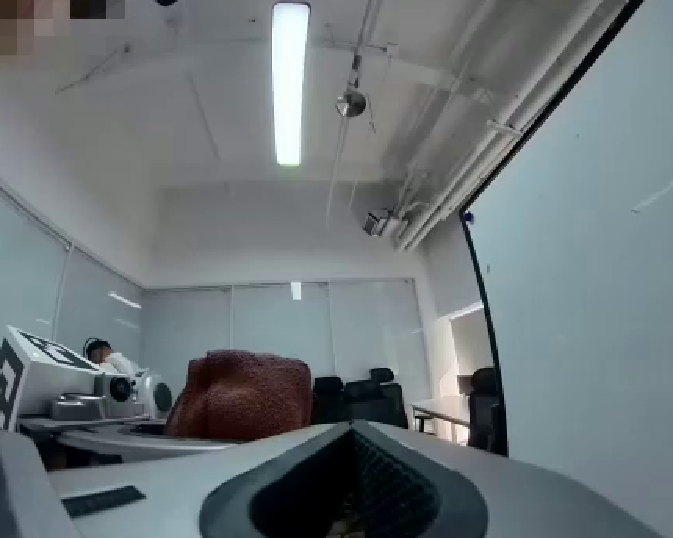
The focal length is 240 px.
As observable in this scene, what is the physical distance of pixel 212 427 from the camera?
9.9cm

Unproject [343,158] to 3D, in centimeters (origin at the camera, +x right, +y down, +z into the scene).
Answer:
(7.8, -138.9, 290.7)

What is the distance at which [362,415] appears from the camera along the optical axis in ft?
5.579

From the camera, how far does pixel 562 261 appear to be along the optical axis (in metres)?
0.341

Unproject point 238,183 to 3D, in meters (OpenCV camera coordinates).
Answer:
(-1.375, -1.227, 3.230)

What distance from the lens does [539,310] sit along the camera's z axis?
15.46 inches

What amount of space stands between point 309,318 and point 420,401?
1.723 m

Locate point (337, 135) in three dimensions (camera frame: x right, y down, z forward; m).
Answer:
(-0.004, -1.523, 2.581)

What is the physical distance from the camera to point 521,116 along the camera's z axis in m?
1.334

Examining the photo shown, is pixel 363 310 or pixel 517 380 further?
pixel 363 310

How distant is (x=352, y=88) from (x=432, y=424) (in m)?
3.390

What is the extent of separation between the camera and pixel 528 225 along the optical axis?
42.7cm

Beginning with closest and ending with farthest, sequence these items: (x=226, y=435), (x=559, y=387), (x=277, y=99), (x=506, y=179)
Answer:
(x=226, y=435)
(x=559, y=387)
(x=506, y=179)
(x=277, y=99)

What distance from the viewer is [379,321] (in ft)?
9.280

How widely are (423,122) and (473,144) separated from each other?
3.197 feet

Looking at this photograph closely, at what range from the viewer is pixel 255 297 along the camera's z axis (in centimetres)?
274.0

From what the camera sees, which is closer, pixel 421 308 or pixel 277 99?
pixel 277 99

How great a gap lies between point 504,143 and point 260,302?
2.876 metres

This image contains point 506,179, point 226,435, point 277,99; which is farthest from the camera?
point 277,99

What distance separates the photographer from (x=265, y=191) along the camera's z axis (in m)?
3.282

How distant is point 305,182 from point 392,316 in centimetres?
222.3

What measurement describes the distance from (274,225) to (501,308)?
9.700ft

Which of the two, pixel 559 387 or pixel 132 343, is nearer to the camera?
pixel 559 387
